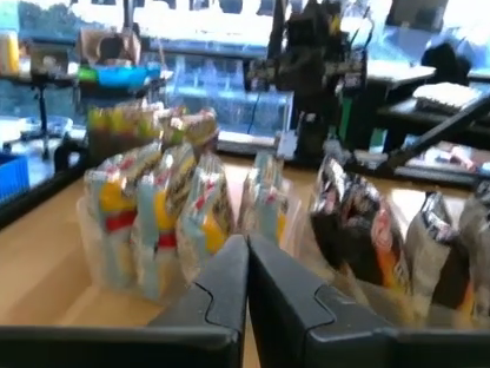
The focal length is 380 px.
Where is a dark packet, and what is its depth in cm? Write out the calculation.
Position in the image: (434, 248)
Opposite edges: (410, 264), (467, 257)
Apparent span = √((467 − 410)² + (264 − 257)²) = 57 px
Actual span ≈ 4.3 cm
Distance from the camera = focal length × actual span / apparent span = 380 × 4.3 / 57 = 28.7 cm
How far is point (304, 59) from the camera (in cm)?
53.7
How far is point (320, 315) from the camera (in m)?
0.062
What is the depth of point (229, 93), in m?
3.440
